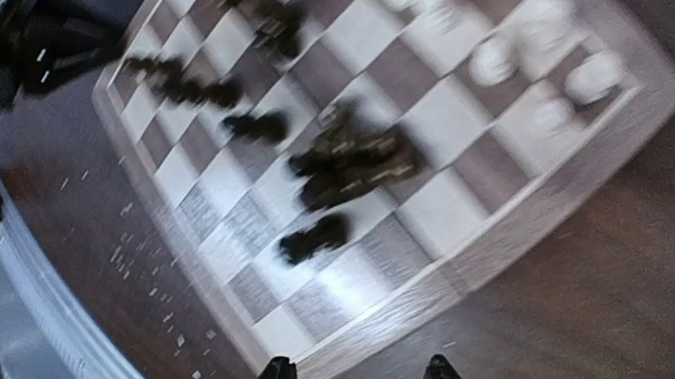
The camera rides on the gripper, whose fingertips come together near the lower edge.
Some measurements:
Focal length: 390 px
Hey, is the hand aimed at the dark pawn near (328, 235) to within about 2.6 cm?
No
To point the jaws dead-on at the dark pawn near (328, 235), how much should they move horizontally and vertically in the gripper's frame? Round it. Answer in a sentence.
Go 1 cm left and 4 cm down.
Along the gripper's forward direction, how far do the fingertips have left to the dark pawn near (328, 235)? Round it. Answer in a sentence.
The dark pawn near (328, 235) is 12 cm ahead.
